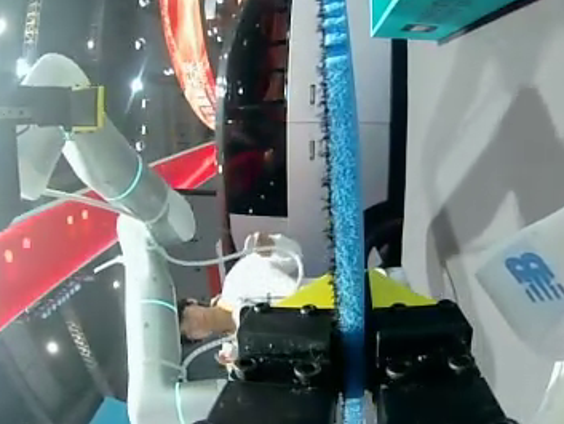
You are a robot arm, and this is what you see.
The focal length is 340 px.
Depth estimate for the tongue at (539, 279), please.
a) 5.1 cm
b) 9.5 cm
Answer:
b)
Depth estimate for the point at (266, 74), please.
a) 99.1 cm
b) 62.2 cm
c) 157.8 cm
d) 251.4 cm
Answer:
d)
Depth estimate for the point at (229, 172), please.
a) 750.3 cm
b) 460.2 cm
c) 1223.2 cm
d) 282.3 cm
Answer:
d)
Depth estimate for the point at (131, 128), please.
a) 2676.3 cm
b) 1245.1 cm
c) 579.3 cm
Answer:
c)
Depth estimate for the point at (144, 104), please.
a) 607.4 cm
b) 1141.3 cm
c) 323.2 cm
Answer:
a)
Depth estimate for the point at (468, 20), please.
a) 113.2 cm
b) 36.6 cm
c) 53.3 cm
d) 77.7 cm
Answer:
b)
